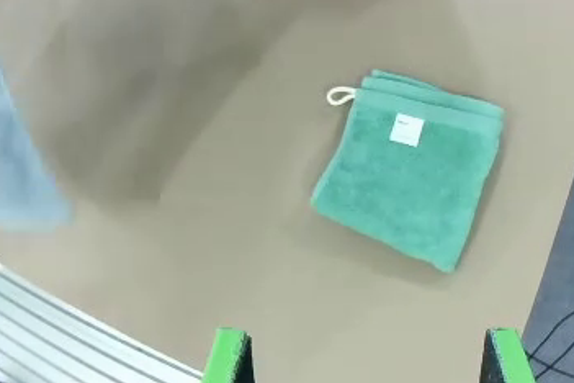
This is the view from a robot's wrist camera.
Question: If the goal is to get the green towel located at (x=404, y=180) farther from the photo's vertical midline, should I tap its left or right side? Return JSON.
Answer: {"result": "left"}

Question: If air were blown at the green towel located at (x=404, y=180) from the outside inward toward the photo's middle, which way would the green towel located at (x=404, y=180) be pushed, right or left? Return JSON.
Answer: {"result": "left"}

